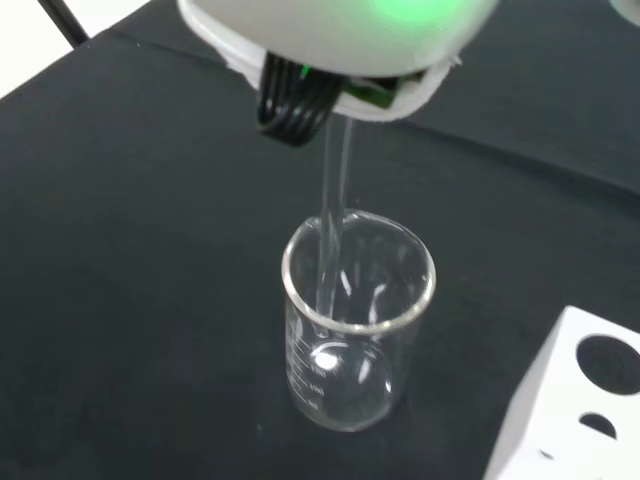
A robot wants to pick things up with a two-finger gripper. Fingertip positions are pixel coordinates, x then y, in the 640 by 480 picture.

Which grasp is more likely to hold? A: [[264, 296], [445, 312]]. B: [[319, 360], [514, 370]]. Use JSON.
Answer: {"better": "A", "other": "finger_hits_object"}

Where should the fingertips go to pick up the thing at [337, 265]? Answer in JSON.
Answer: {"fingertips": [[262, 291], [449, 317]]}

